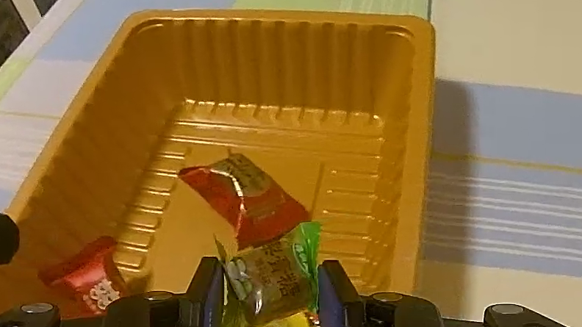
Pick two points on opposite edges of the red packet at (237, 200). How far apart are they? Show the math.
True size ≈ 3.5 cm
Opposite edges: (220, 214), (267, 176)
Size in pixels = sqrt((267 - 220)^2 + (214 - 176)^2) = 60 px
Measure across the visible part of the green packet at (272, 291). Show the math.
True size ≈ 2.0 cm
Opposite edges: (263, 244), (278, 318)
Size in pixels = sqrt((278 - 263)^2 + (318 - 244)^2) = 76 px
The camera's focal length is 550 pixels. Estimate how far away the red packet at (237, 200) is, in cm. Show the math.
Depth = focal length * true size / size in pixels = 550 * 3.5 / 60 = 32.1 cm
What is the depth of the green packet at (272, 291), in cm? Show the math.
Depth = focal length * true size / size in pixels = 550 * 2.0 / 76 = 14.5 cm
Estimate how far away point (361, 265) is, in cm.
29.4
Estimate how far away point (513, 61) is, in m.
0.379
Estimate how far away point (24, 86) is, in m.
0.465
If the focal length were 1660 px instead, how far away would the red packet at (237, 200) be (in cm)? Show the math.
Depth = focal length * true size / size in pixels = 1660 * 3.5 / 60 = 96.8 cm
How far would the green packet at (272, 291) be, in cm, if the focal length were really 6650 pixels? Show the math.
Depth = focal length * true size / size in pixels = 6650 * 2.0 / 76 = 175.0 cm
